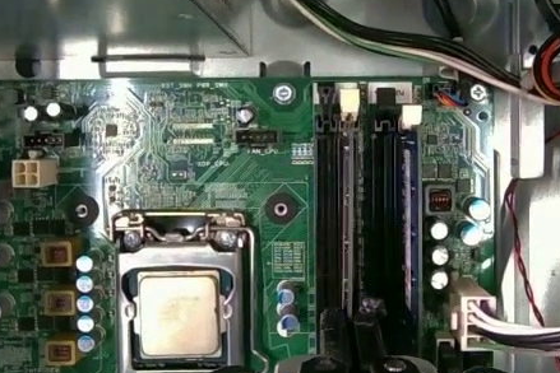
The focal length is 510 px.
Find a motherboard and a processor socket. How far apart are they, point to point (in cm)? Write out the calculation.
Motherboard: pixel (125, 237), depth ~ 18.8 cm
Processor socket: pixel (180, 322), depth ~ 18.5 cm
Difference across the image ~ 3.7 cm
Depth difference = 18.8 - 18.5 = 0.3 cm
Straight-line distance = sqrt(difference across the image**2 + depth difference**2) = sqrt(3.7**2 + 0.3**2) = 3.7 cm
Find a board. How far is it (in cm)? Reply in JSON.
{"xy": [132, 144], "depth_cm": 19.0}
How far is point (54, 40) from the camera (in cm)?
15.6
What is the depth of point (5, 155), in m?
0.190
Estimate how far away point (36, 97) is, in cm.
19.0
